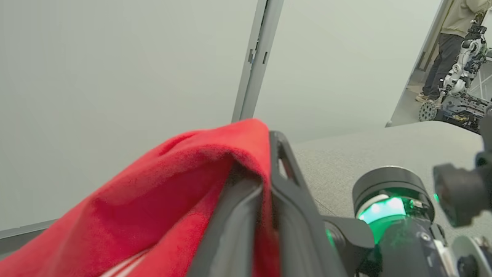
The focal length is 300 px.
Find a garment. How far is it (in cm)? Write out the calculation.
Location: (435, 73)
Endpoints: (431, 98), (452, 34)
Span in pixels = sqrt((452 - 431)^2 + (98 - 34)^2) = 67 px
Actual span: about 60.1 cm
Depth = focal length * actual span / span in pixels = 300 * 60.1 / 67 = 269.1 cm
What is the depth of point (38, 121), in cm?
54.4
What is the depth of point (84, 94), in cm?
57.7
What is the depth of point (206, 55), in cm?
71.6
